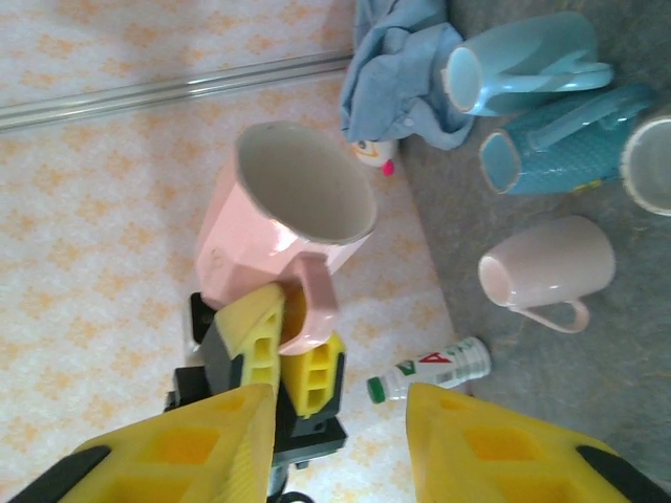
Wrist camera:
The pale pink mug near <545, 275> appears at a camera distance of 37.1 cm.
The small green-capped bottle near <430, 369> sits 64.2 cm from the camera.
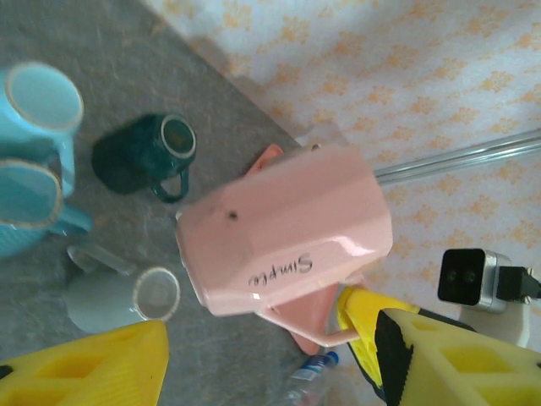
The dark green mug near <139, 156> appears at a camera distance of 34.9 cm.
The surface at <334, 85> sits 64.2 cm from the camera.
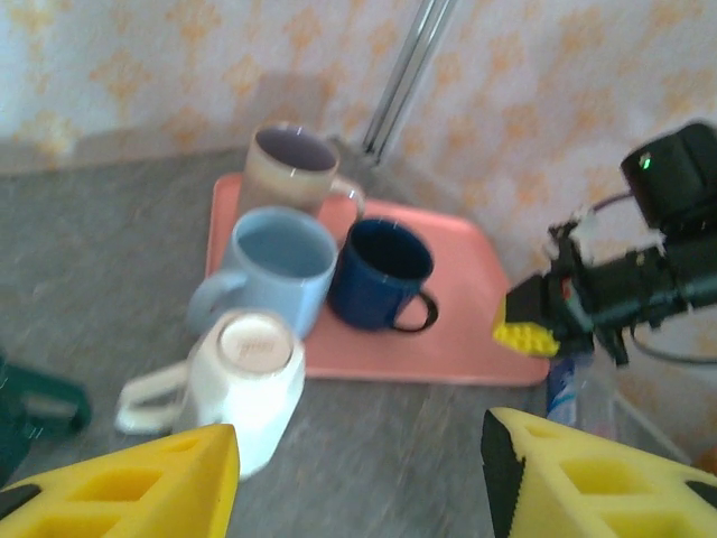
The white mug near <252, 387> appears at a camera distance of 25.1 cm.
The surface at <410, 220> sits 62.1 cm from the camera.
